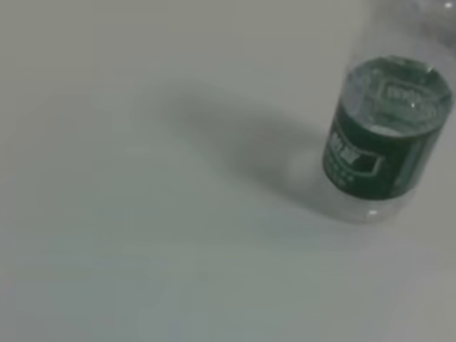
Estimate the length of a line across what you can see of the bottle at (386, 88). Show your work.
Real span ≈ 5.1 cm
Endpoints: (348, 74), (449, 113)
Span in pixels = √((449 - 348)² + (113 - 74)²) = 108 px
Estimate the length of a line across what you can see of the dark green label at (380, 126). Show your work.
Real span ≈ 5.1 cm
Endpoints: (337, 112), (434, 145)
Span in pixels = √((434 - 337)² + (145 - 112)²) = 102 px
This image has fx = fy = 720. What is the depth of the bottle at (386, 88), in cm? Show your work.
Depth = focal length × real span / span in pixels = 720 × 5.1 / 108 = 34.0 cm
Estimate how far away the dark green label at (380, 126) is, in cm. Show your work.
Depth = focal length × real span / span in pixels = 720 × 5.1 / 102 = 36.0 cm
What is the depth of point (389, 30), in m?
0.330
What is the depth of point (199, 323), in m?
0.378
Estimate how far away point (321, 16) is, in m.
0.549
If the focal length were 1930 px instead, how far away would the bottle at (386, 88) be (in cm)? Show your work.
Depth = focal length × real span / span in pixels = 1930 × 5.1 / 108 = 91.1 cm
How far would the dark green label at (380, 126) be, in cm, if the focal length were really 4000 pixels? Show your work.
Depth = focal length × real span / span in pixels = 4000 × 5.1 / 102 = 200.0 cm
